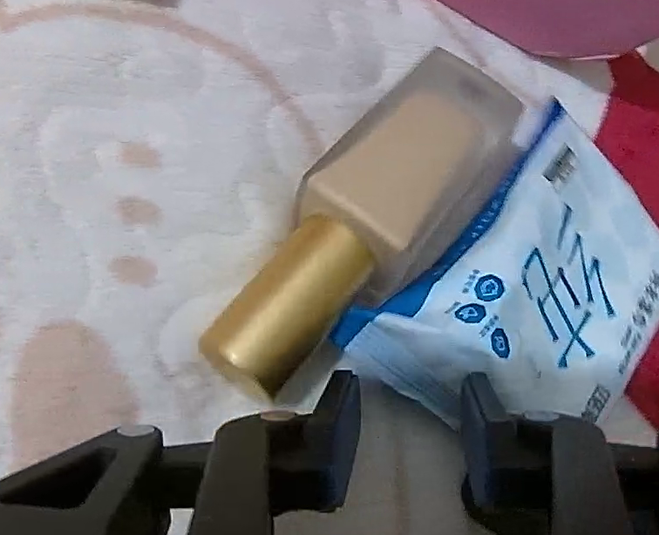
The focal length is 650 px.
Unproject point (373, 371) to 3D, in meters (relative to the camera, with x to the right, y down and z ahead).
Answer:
(0.011, 0.026, 0.164)

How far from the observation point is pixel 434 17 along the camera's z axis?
20.9cm

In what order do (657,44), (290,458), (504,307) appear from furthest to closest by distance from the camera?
1. (657,44)
2. (504,307)
3. (290,458)

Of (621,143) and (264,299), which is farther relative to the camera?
(621,143)

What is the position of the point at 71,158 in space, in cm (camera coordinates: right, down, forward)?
(-6.6, -2.7, 15.5)

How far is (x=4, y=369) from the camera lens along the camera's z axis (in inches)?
5.51

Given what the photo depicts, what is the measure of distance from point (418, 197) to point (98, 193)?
80 millimetres

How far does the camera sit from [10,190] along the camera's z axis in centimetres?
14.7

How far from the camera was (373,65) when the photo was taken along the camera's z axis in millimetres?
196

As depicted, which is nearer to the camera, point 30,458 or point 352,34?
point 30,458

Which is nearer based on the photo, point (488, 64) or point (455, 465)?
point (455, 465)

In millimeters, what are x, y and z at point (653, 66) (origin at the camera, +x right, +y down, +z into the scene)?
(137, -87, 246)

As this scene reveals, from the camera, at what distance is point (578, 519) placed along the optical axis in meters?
0.07

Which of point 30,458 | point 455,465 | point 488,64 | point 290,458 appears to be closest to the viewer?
point 290,458

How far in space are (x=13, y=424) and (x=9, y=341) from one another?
1.9 centimetres

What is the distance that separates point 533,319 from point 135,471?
0.11 m

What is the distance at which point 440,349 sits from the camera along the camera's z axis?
15.5 cm

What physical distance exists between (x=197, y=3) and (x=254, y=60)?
24mm

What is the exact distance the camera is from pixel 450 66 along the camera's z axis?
0.18 metres

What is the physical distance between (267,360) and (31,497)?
2.91 inches

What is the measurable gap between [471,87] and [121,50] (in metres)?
0.10

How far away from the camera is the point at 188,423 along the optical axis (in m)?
0.16

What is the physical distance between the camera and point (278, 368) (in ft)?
0.49
